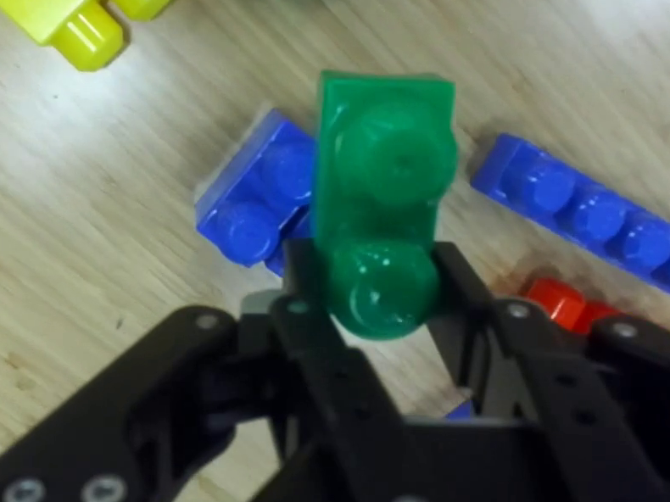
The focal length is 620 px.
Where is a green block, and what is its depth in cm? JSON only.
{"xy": [389, 152], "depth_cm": 14.2}
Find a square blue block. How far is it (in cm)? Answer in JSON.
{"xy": [250, 195], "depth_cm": 26.9}
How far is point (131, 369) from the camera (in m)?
0.104
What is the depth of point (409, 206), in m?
0.149
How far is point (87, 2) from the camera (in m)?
0.256
